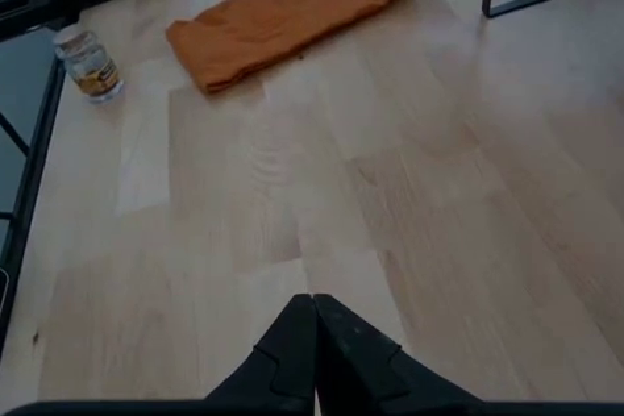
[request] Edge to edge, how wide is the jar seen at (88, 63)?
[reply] 3.9 centimetres
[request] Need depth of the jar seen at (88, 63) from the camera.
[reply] 38.6 centimetres
